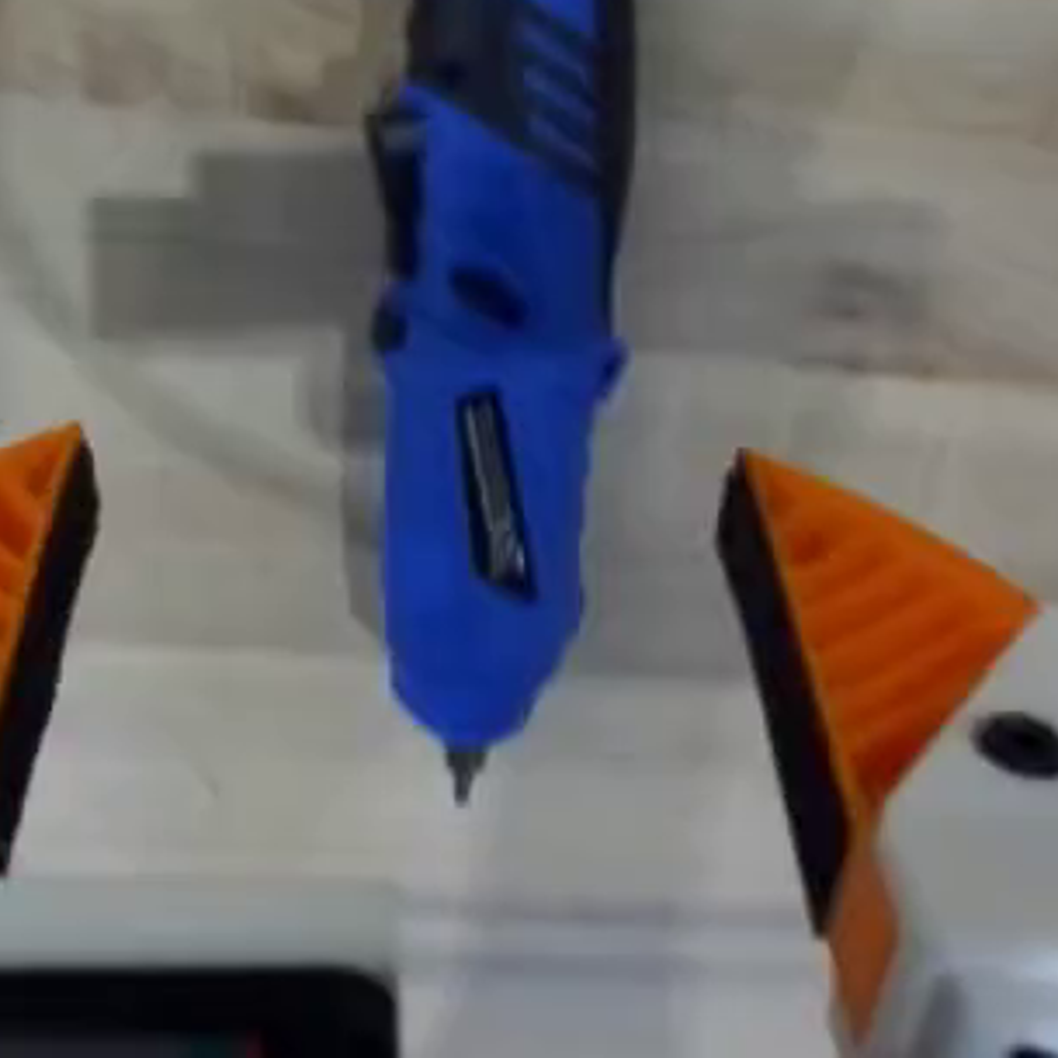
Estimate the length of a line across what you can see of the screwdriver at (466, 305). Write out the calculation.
Physical size ≈ 4.8 cm
Edge pixels: (379, 305), (612, 305)
Size in the image = 612 - 379 = 233 px
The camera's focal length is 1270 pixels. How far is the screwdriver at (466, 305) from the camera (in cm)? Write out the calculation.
Distance = focal length × physical size / size in the image = 1270 × 4.8 / 233 = 26.2 cm
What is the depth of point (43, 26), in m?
0.270
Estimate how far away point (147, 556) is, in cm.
32.1
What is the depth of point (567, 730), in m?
0.347
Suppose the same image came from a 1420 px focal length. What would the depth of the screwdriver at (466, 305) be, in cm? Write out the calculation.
Distance = focal length × physical size / size in the image = 1420 × 4.8 / 233 = 29.3 cm
